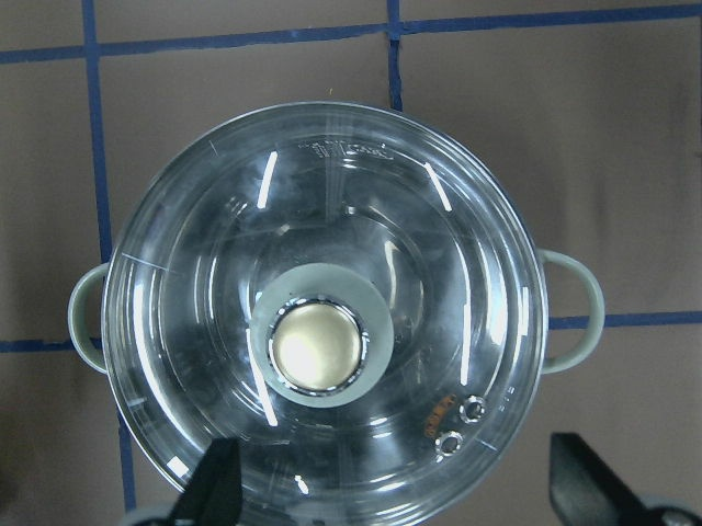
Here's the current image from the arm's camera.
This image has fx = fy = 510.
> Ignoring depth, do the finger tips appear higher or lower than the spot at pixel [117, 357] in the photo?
lower
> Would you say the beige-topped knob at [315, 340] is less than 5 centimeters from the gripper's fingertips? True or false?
false
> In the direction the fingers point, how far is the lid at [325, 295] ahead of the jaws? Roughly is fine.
3 inches
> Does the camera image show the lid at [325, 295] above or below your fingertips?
above
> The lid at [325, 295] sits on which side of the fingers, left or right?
left
